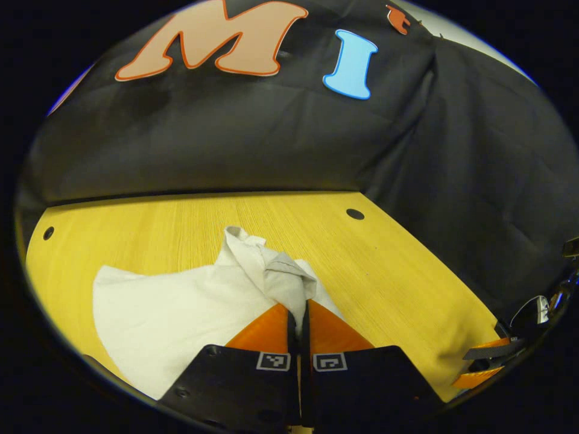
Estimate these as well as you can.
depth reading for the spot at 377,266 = 35.0 cm.
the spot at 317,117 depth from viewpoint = 39.3 cm.
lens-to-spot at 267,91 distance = 31.4 cm.
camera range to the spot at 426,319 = 24.1 cm.
